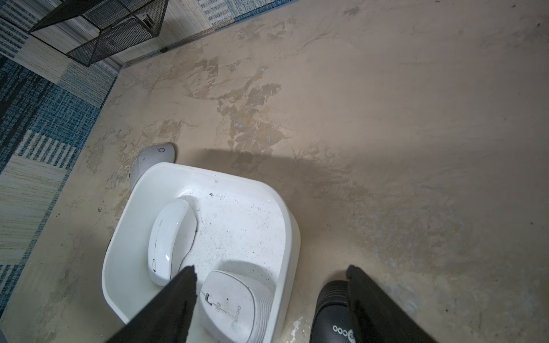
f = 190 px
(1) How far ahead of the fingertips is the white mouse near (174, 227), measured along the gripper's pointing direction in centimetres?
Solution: 14.2cm
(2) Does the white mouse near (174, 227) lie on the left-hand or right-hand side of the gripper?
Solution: left
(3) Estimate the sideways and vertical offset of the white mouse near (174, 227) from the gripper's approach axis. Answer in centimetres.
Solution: 13.6cm to the left and 9.9cm down
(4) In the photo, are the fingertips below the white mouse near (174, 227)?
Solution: yes
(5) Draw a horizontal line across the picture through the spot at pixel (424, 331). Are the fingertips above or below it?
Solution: above
